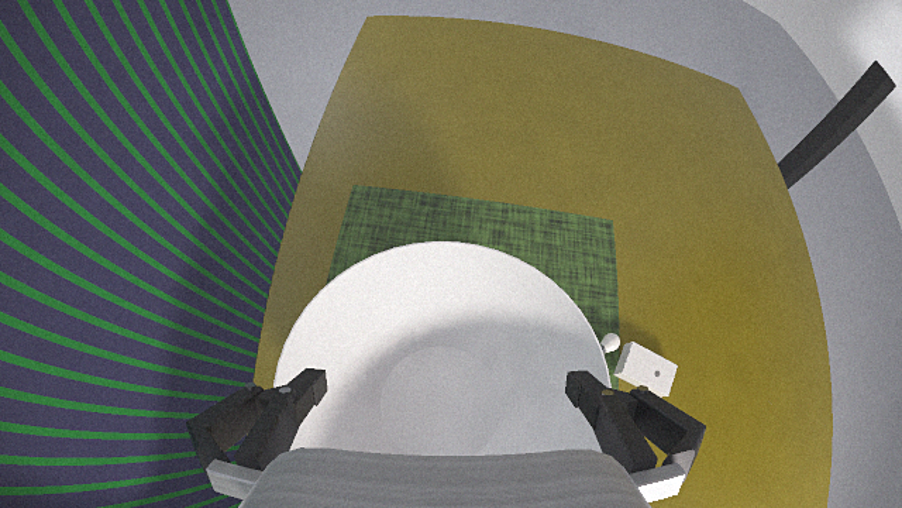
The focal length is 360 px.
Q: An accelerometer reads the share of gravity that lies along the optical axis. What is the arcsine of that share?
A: 66 degrees.
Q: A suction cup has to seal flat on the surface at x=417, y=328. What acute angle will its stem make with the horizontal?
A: 38 degrees.
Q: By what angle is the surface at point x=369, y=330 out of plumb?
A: 35 degrees.
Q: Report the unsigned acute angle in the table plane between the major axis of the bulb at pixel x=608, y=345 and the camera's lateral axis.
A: 30 degrees.
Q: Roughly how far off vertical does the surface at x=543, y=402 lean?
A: 35 degrees.
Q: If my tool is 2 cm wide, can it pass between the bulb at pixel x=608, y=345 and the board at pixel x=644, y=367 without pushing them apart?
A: Nope.
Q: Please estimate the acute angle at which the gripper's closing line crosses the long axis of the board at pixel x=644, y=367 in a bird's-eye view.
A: 29 degrees.
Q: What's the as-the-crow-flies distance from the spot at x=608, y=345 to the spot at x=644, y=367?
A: 5 cm.
